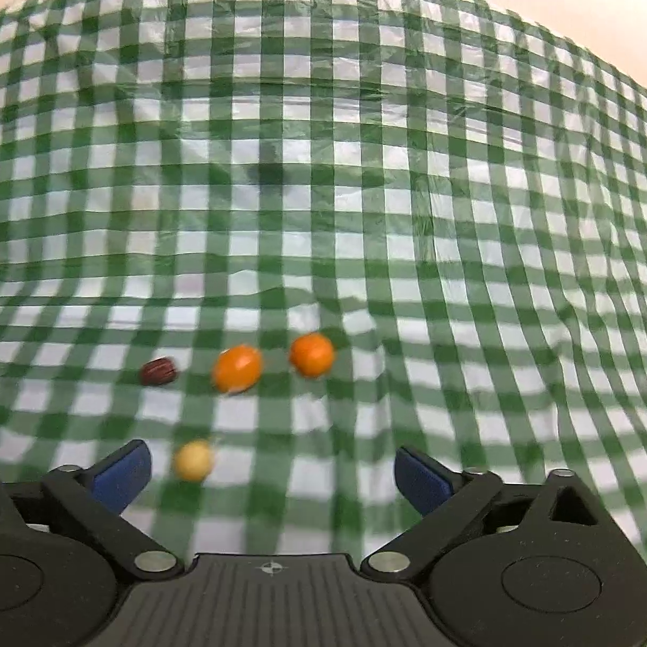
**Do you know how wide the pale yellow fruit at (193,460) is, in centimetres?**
2.7cm.

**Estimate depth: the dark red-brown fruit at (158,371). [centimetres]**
31.1cm.

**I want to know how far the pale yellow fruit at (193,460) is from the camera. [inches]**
9.7in.

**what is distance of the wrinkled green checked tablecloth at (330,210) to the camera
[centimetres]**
43.9cm.

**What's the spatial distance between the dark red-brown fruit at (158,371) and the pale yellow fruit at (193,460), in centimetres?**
9.4cm.

